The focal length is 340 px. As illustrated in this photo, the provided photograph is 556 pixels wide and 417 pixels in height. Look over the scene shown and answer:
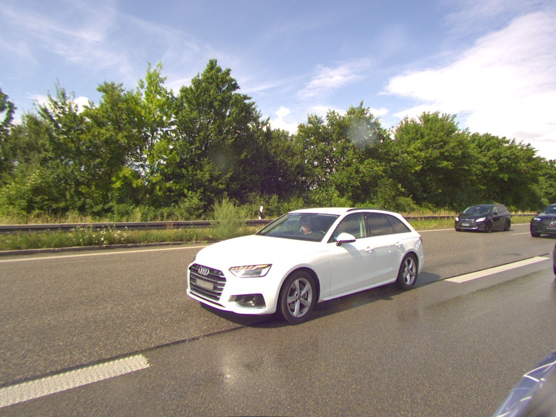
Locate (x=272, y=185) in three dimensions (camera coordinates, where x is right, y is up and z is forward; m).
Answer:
(-0.38, 1.47, 22.53)

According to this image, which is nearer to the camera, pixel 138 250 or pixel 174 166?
pixel 138 250

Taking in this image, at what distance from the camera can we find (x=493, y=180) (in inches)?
1613

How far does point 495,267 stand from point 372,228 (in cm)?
469

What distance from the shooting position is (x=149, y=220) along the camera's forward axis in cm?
1523

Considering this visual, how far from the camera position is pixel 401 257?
598 cm

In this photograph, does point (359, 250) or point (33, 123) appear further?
point (33, 123)

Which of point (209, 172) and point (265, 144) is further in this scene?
point (265, 144)

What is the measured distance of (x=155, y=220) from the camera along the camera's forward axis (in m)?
15.5

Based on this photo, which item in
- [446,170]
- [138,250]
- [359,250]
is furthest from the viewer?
[446,170]

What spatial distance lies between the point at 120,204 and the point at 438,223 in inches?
818

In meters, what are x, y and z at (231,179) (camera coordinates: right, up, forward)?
(-2.59, 1.54, 18.88)

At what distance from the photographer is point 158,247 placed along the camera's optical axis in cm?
1119

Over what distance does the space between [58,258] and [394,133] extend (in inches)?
1069

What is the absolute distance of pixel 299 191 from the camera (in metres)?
23.2

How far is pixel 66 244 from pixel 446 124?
106ft

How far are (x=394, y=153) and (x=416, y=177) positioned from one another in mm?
4534

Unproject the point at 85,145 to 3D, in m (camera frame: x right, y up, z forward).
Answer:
(-8.36, 2.63, 14.47)

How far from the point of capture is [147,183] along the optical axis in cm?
1647

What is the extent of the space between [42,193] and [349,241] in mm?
14086

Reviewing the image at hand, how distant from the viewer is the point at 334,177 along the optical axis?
2657 cm

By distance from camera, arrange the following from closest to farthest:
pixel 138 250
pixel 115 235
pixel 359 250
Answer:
pixel 359 250
pixel 138 250
pixel 115 235

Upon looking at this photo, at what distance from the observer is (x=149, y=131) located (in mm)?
19617
